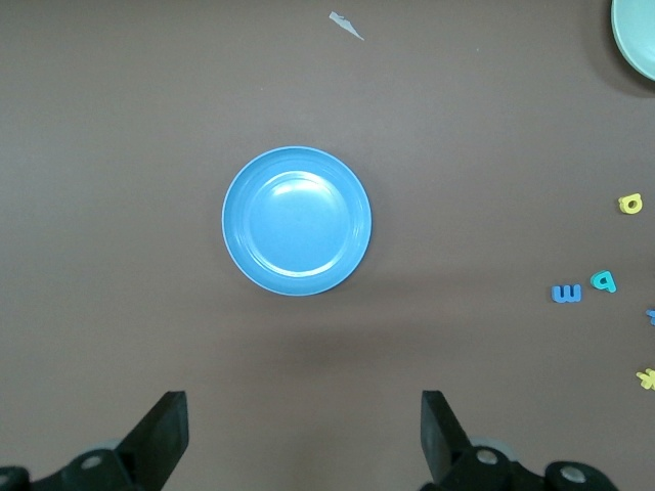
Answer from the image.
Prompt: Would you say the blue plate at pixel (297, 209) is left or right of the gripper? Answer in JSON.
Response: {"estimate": "left"}

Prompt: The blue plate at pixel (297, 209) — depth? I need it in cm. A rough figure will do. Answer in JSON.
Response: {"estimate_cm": 54}

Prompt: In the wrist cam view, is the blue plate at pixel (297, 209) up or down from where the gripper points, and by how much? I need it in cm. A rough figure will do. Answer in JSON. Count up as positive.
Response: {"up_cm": 8}

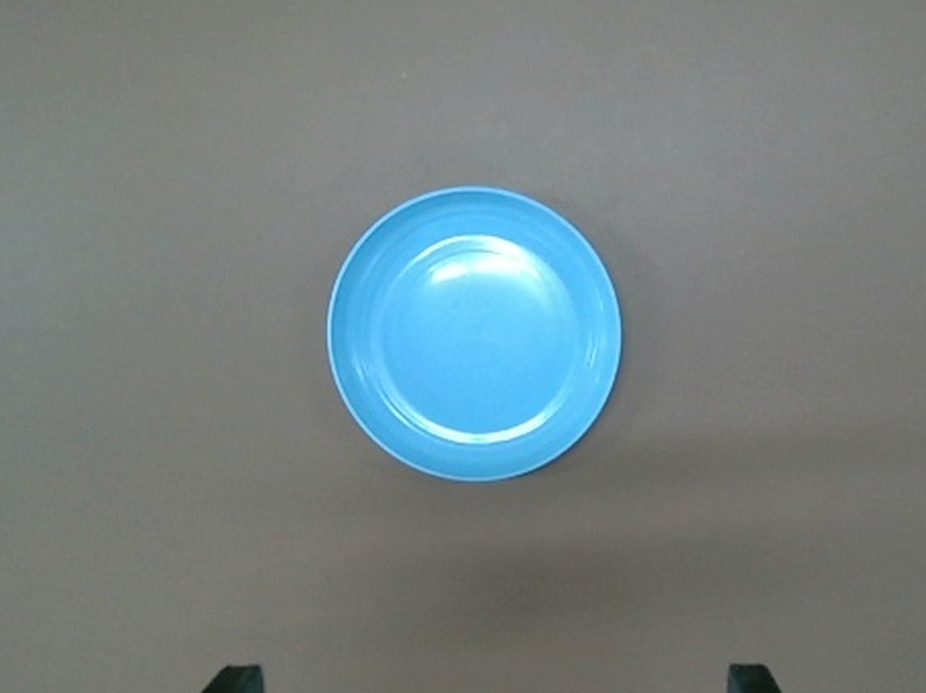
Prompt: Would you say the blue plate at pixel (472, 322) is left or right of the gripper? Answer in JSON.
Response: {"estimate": "left"}

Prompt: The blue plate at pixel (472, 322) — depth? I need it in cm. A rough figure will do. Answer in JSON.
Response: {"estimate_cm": 54}

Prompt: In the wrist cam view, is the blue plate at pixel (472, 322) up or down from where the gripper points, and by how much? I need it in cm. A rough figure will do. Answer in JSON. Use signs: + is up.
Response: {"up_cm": 7}

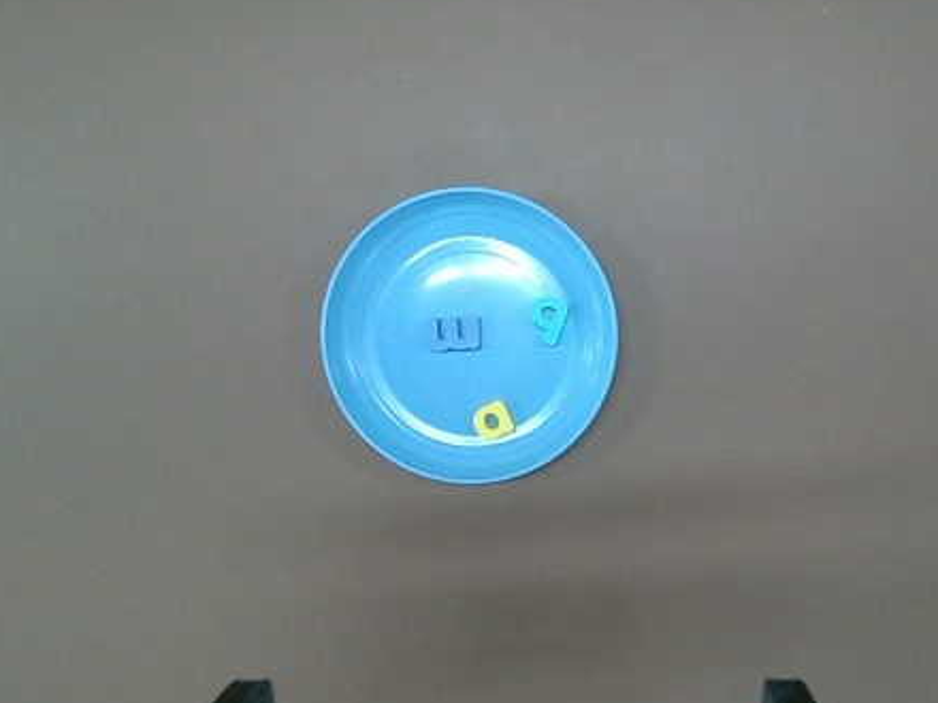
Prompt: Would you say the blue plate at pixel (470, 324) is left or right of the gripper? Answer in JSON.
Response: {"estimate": "left"}

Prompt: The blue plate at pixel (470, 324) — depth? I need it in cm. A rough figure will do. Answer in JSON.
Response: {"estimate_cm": 57}

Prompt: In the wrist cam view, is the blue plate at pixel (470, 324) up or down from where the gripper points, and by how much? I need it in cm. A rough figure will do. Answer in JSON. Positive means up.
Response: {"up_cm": 7}

